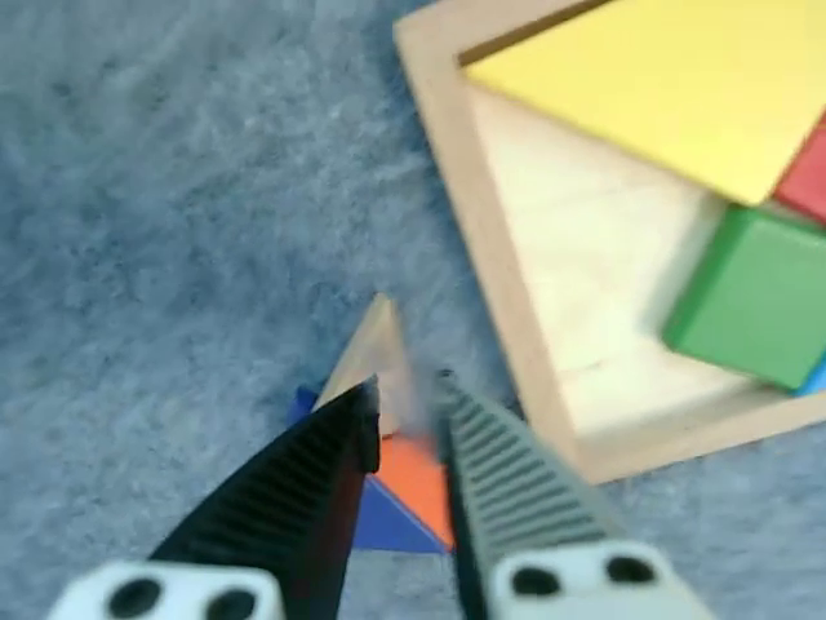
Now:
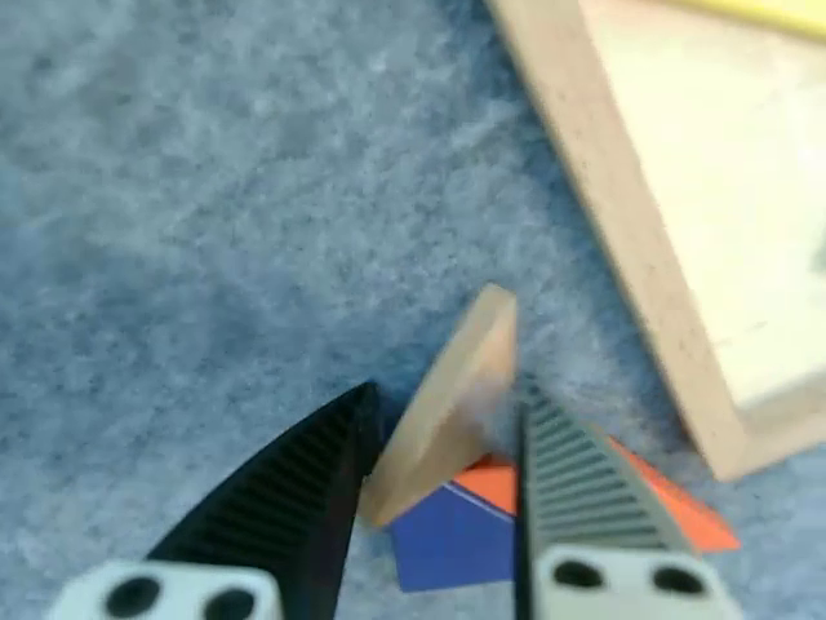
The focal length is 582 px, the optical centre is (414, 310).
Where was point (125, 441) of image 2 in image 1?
[97, 358]
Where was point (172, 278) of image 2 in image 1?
[163, 234]
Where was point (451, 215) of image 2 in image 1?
[372, 229]
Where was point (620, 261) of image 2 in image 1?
[485, 284]
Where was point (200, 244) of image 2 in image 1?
[189, 213]
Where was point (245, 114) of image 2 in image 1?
[239, 128]
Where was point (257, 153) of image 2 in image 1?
[243, 156]
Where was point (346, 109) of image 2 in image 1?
[310, 139]
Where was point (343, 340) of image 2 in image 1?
[280, 310]
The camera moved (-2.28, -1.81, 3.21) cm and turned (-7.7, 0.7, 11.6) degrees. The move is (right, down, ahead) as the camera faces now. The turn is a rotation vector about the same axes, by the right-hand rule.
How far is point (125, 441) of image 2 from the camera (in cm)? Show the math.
Match in image 1: (97, 358)
Lens distortion: small
Corrected for the turn = (97, 358) rotated by (7.7, -0.7, -11.6) degrees = (99, 344)
Shift in y = 344 - 441 = -97 px
Pixels from centre = 344 - 310 = 34 px
Depth = (focal length × move down - pixels from centre × move ahead) / shift = (582 × (-1.81) - 34 × 3.21) / (-97) = (-1053.42 - 109.14) / (-97) = -1162.56 / (-97) = 12.0 cm
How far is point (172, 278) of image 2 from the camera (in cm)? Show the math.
Match in image 1: (163, 234)
Lens distortion: small
Corrected for the turn = (163, 234) rotated by (7.7, -0.7, -11.6) degrees = (131, 207)
Shift in y = 207 - 278 = -71 px
Pixels from centre = 207 - 310 = -103 px
Depth = (focal length × move down - pixels from centre × move ahead) / shift = (582 × (-1.81) - (-103) × 3.21) / (-71) = (-1053.42 - (-330.63)) / (-71) = -722.79 / (-71) = 10.2 cm
